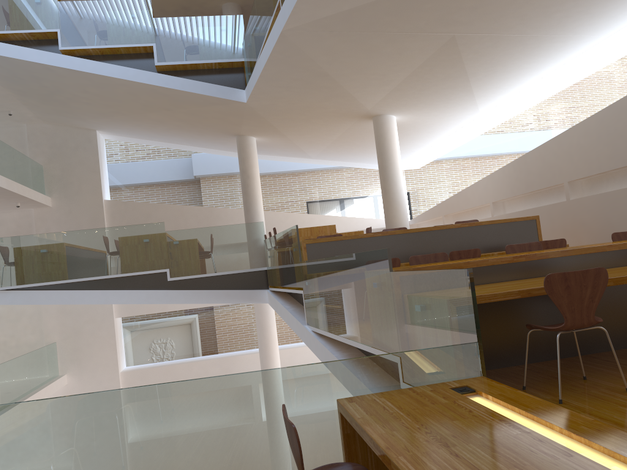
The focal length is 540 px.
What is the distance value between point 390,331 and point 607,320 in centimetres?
163

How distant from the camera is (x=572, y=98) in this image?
24.8 feet

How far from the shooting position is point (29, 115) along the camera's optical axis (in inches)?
481

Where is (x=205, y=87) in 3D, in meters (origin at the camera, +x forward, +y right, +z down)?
(9.14, -1.82, -2.48)

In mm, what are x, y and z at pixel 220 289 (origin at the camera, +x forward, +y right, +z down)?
(9179, -1579, 916)

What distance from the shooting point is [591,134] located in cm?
710

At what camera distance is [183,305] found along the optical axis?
1313cm

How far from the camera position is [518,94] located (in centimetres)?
875

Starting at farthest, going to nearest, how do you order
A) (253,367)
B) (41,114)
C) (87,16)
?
(253,367), (41,114), (87,16)

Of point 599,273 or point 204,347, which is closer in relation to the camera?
point 599,273

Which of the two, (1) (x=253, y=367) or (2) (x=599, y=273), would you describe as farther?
(1) (x=253, y=367)

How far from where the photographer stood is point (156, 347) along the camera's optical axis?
43.3 ft

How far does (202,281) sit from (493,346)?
614 centimetres

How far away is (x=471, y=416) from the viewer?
2104mm

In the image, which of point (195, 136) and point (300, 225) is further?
point (300, 225)

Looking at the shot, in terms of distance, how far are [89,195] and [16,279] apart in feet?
15.6

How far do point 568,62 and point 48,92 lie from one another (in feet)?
29.5

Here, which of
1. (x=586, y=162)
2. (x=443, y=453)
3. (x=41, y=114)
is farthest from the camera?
(x=41, y=114)

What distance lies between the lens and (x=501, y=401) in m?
2.27

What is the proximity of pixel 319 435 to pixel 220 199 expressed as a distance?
11.4 meters

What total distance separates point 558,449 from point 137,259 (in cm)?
793

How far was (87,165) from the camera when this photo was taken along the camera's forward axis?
42.3ft

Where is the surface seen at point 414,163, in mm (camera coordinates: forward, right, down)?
(13715, 2560, -1817)
